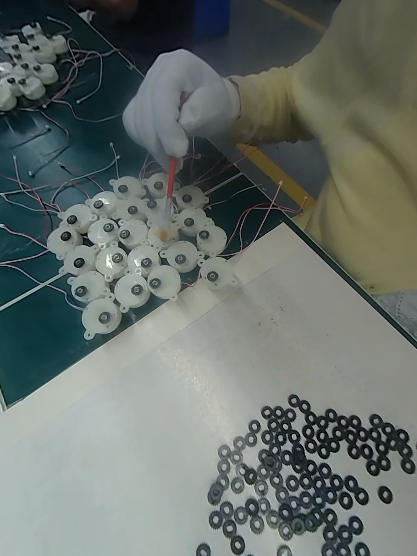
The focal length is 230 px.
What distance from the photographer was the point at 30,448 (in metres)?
0.20

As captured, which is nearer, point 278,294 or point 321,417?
point 321,417

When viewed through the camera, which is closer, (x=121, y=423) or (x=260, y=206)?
(x=121, y=423)

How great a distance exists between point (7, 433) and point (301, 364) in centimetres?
26.8

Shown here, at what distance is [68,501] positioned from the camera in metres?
0.18

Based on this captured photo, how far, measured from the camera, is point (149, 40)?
806 millimetres

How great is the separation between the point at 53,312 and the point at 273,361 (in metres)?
0.23

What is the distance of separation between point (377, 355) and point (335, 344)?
0.04m

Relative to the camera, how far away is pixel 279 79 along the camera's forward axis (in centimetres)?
31.8

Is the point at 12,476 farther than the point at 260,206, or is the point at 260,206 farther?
the point at 260,206

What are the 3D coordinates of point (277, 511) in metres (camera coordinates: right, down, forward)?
(0.054, 0.182, 0.175)

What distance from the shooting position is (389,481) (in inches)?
7.02

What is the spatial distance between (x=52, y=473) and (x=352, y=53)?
43.9 cm

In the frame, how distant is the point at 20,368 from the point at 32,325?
0.137 ft

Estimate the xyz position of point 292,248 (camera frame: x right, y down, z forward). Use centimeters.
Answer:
(9.9, -3.4, 26.8)

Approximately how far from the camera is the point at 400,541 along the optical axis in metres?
0.16

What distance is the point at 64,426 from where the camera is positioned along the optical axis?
20.7 centimetres

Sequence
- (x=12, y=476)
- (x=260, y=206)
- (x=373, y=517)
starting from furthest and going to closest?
1. (x=260, y=206)
2. (x=12, y=476)
3. (x=373, y=517)

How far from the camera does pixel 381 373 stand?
0.679ft

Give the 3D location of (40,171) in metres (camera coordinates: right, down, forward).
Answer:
(-0.231, -0.147, 0.333)

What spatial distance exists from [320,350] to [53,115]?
0.50 metres

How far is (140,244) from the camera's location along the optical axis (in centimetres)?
25.0

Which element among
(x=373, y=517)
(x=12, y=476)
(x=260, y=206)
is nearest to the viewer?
(x=373, y=517)
